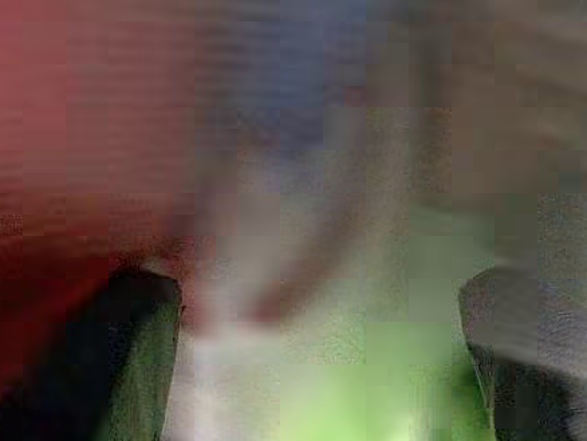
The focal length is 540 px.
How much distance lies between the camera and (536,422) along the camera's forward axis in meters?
0.068

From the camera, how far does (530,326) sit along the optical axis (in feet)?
0.247

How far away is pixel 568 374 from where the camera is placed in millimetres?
66

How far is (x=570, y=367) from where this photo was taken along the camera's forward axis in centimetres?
6.7

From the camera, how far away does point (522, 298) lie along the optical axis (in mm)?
81

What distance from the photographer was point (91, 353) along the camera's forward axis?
66 millimetres

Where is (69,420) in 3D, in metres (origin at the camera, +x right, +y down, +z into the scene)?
(-0.025, 0.022, 0.058)

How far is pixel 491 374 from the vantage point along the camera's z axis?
82mm

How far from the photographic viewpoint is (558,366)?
0.222ft

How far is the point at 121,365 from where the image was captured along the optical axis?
0.065 m
